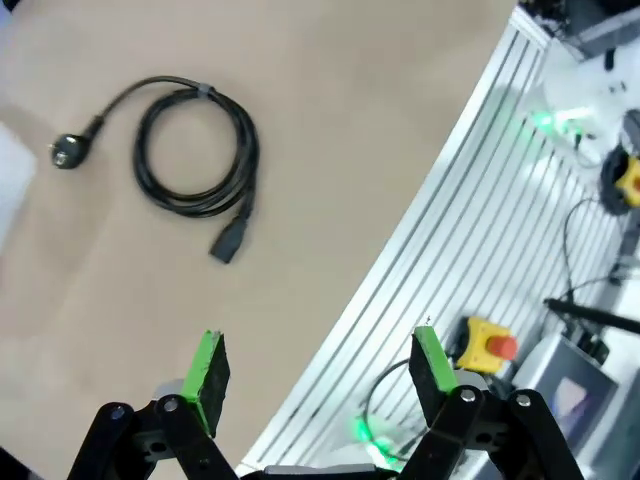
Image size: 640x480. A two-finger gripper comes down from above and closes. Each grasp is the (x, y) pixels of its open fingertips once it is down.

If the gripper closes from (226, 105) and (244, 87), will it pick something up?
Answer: No

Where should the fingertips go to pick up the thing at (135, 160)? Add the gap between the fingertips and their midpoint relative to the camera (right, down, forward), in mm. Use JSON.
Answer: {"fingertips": [[184, 120], [216, 72]], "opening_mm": 62, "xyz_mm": [-122, -155, 338]}

